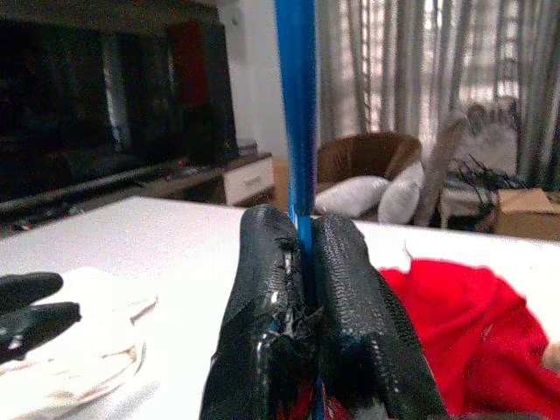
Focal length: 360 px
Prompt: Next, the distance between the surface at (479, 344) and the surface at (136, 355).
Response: I get 32.6 cm.

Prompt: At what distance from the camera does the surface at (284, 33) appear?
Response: About 6.2 cm.

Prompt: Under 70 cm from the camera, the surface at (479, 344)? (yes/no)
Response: Yes

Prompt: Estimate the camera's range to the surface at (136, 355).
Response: Roughly 37.1 cm.

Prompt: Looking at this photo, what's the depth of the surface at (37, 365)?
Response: 34.1 cm from the camera.

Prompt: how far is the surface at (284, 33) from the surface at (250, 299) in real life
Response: I'd say 4.7 cm.

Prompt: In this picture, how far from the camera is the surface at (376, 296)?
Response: Approximately 6.5 cm.

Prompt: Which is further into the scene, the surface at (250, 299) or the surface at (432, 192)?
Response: I think the surface at (432, 192).

